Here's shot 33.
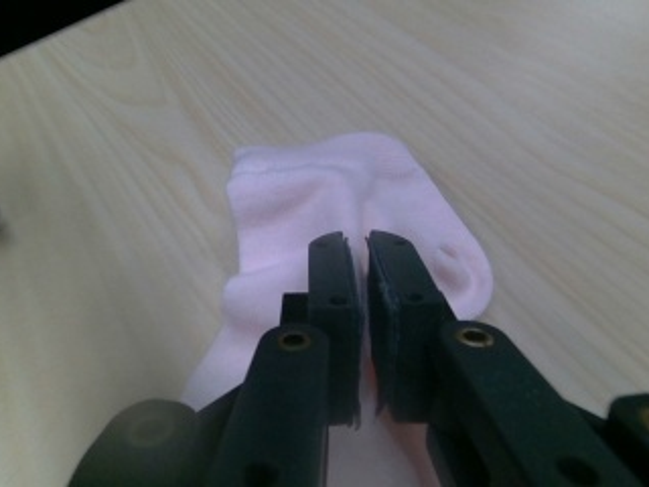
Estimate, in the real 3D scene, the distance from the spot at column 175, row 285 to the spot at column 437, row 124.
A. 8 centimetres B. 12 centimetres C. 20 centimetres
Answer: B
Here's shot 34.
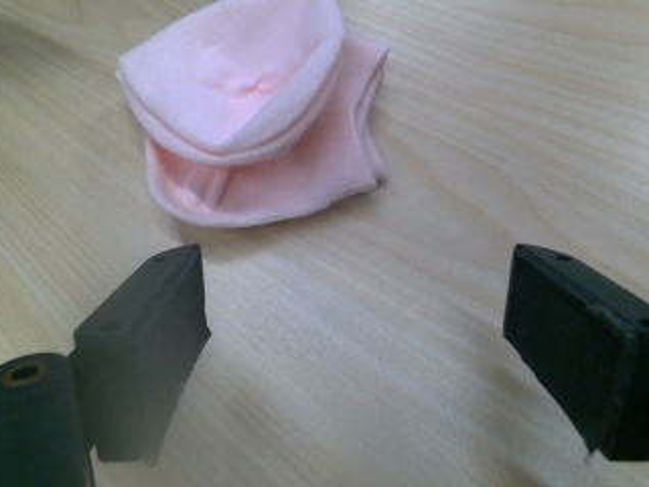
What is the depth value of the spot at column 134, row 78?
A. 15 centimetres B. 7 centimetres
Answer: A
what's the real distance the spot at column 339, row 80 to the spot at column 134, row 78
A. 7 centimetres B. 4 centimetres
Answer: A
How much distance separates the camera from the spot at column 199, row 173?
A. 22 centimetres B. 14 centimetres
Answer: B
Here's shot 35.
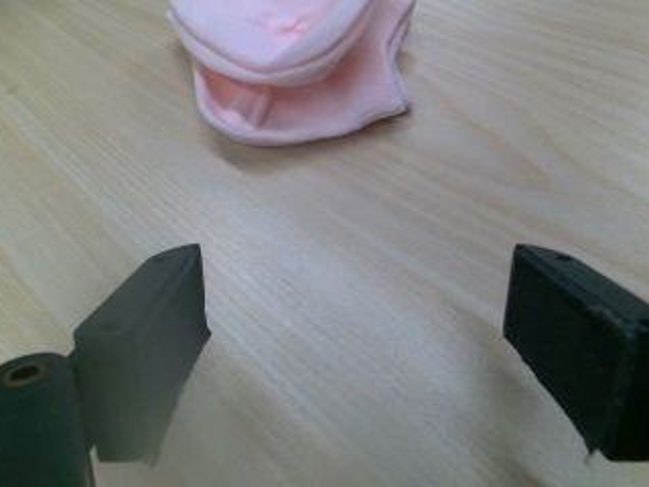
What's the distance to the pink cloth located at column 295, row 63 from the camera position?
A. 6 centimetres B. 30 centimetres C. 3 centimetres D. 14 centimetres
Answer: D
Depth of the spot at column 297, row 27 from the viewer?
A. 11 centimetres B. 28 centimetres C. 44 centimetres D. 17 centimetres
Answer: D
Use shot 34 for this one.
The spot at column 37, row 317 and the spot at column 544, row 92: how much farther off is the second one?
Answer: 3 centimetres
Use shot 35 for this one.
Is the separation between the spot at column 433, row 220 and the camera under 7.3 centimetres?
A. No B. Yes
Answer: A
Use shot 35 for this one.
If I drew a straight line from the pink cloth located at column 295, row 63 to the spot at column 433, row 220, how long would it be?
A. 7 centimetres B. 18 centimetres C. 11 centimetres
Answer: A
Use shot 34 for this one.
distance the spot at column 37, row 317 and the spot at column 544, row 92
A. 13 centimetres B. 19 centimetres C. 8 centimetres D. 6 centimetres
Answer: B
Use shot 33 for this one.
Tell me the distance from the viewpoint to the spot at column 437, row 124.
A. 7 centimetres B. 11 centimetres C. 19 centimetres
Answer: C
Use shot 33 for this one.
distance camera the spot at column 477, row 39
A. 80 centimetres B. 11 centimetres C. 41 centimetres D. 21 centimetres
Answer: D
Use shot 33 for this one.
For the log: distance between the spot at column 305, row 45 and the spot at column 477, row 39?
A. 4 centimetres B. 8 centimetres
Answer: B
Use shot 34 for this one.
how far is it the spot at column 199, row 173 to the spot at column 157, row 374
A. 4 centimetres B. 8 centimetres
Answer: B
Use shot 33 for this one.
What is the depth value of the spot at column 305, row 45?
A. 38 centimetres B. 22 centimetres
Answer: B
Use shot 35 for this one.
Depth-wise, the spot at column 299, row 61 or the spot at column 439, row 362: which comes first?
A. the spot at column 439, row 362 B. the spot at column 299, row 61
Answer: A
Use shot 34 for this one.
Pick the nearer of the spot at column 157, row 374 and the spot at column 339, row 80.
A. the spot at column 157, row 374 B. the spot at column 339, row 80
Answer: A
